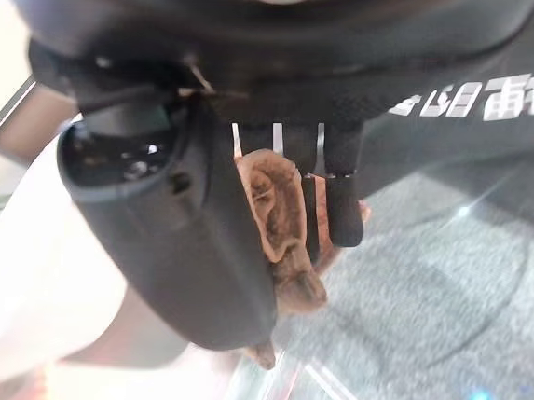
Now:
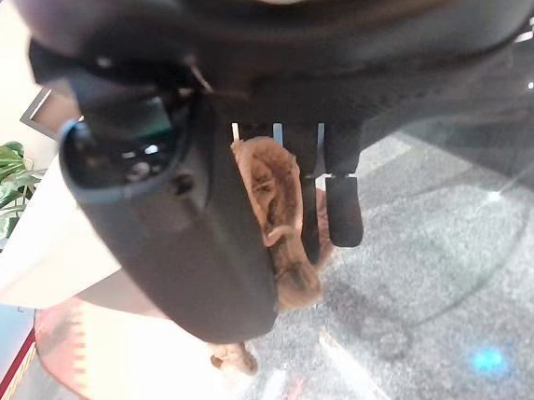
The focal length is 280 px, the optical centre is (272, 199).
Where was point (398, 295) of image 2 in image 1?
[402, 335]
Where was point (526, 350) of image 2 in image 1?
out of view
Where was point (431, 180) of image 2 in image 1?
[427, 210]
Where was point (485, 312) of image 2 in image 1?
[496, 354]
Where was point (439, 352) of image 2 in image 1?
[452, 399]
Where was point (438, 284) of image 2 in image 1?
[444, 323]
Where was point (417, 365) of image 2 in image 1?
out of view
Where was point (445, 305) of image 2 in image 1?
[453, 346]
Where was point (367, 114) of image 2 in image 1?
on the gripper
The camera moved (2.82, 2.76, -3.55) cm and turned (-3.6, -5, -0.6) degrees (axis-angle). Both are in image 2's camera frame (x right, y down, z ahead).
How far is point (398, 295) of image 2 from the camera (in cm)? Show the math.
Same point in image 1: (402, 335)
Lens distortion: small
With the camera's turn undone = (402, 335) rotated by (3.6, 5, 0.6) degrees = (427, 321)
Parallax in x = 427 - 398 = 29 px
Pixels from centre = 427 - 272 = 155 px
Depth = (focal length × move right - pixels from centre × move ahead) / parallax = (280 × 2.82 - 155 × (-3.55)) / 29 = (789.6 - (-550.25)) / 29 = 1339.85 / 29 = 46.2 cm
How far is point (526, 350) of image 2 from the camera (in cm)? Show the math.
Same point in image 1: out of view, so can't triangulate
Estimated depth ≈ 34.1 cm
